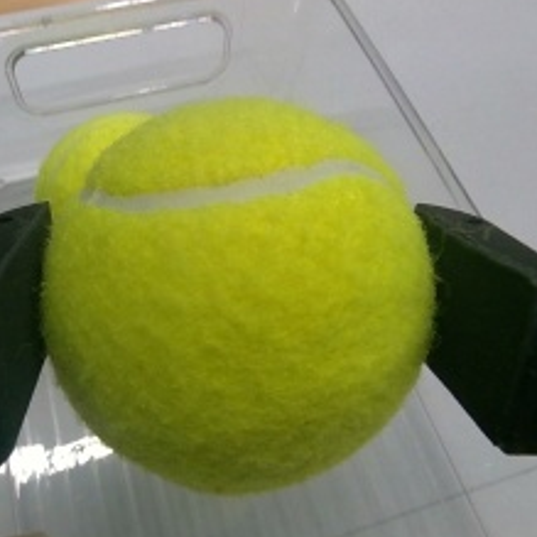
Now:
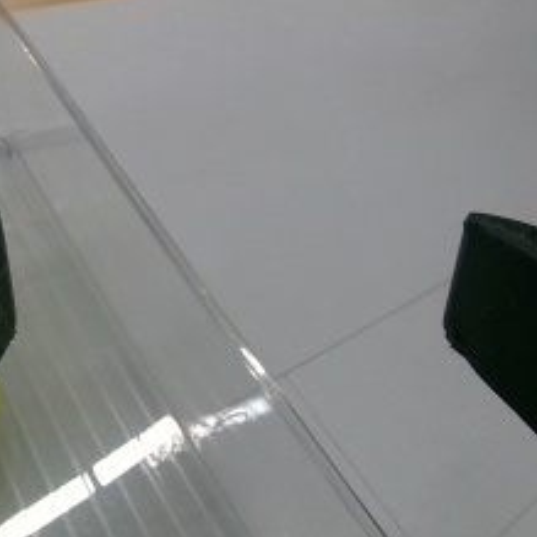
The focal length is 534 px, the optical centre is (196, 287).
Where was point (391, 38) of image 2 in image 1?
out of view
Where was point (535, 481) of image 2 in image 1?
out of view
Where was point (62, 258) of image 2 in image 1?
hidden
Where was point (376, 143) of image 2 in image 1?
out of view
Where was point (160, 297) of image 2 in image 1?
hidden
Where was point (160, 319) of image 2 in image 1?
hidden
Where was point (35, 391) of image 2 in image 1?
hidden
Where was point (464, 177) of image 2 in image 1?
out of view
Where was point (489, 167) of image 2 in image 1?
out of view
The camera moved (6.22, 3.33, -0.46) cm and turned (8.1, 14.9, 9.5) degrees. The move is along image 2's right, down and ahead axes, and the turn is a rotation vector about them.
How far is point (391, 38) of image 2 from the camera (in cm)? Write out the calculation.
Same point in image 1: out of view, so can't triangulate
Estimated depth ≈ 41.0 cm
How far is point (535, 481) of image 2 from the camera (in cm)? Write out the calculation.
Same point in image 1: out of view, so can't triangulate
Estimated depth ≈ 20.8 cm
